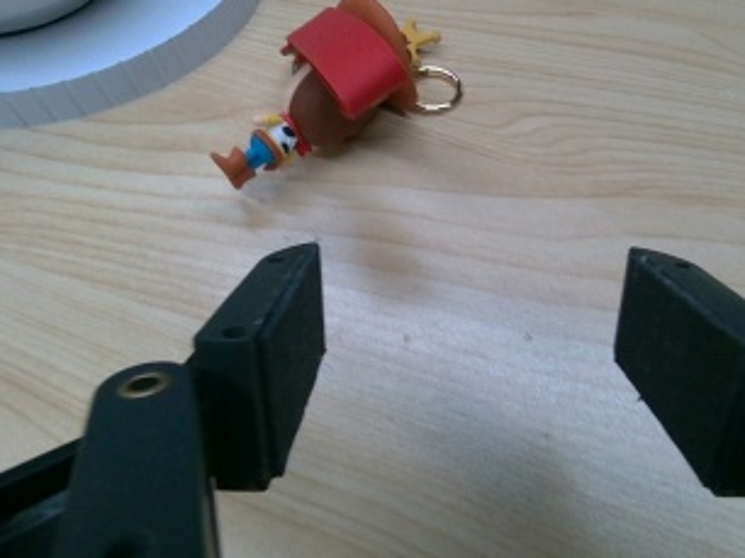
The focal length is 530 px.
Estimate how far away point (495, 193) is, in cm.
17.3
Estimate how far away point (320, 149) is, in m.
0.18
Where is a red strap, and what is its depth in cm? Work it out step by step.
Pixel: (354, 62)
Edge pixels: (324, 81), (375, 32)
Apparent size = √((375 − 324)² + (81 − 32)²) = 71 px
Physical size ≈ 1.9 cm
Distance from the camera = focal length × physical size ÷ apparent size = 530 × 1.9 ÷ 71 = 14.2 cm
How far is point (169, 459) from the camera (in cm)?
5.5
